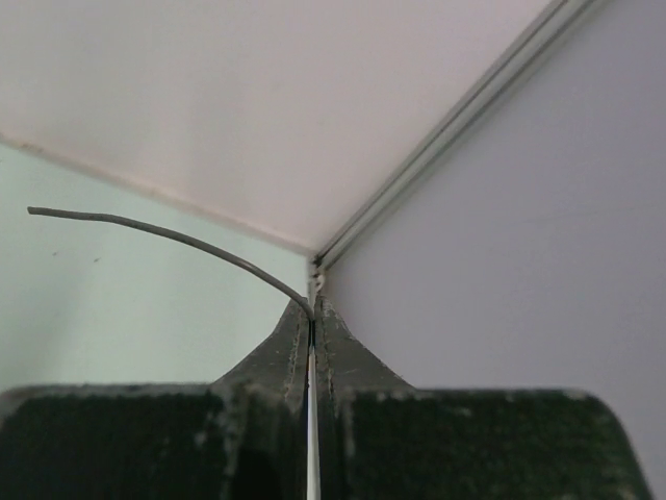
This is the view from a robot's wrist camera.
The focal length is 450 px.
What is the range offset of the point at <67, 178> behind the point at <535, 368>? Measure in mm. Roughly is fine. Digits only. 162
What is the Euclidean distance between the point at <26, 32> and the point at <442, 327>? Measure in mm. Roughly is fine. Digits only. 574
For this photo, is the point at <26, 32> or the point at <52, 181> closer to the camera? point at <26, 32>
